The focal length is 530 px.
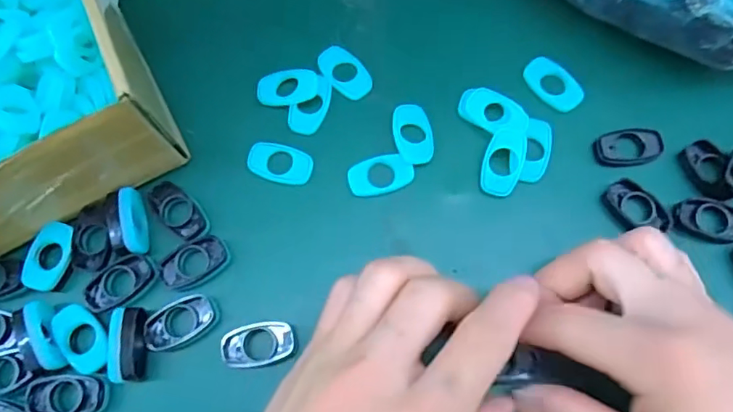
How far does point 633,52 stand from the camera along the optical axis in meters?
0.287

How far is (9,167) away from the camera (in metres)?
0.205

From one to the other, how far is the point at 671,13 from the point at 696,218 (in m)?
0.099

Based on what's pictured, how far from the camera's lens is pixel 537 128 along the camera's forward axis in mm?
270

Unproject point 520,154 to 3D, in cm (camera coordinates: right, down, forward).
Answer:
(7.5, -2.5, 25.7)

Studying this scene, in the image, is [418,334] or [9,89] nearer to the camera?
[418,334]

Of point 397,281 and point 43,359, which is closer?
point 397,281

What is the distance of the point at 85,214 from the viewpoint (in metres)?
0.259

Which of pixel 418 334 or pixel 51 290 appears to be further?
pixel 51 290

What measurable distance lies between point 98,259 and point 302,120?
120mm

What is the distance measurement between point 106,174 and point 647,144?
0.857ft

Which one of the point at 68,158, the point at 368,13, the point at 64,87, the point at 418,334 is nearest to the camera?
the point at 418,334

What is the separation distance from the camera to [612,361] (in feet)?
0.628

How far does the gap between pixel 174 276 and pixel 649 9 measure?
26.3 centimetres

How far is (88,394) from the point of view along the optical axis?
24.0 centimetres

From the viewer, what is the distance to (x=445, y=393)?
17.7cm

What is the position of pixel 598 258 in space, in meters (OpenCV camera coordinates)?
(0.094, 0.021, 0.216)

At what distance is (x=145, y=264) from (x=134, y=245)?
10 mm

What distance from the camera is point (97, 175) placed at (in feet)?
0.805

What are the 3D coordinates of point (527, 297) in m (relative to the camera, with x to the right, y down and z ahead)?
(0.062, 0.035, 0.206)

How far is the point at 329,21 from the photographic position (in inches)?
11.63

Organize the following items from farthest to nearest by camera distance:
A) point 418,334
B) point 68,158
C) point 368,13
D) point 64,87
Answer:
point 368,13
point 64,87
point 68,158
point 418,334

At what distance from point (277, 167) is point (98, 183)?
84 mm
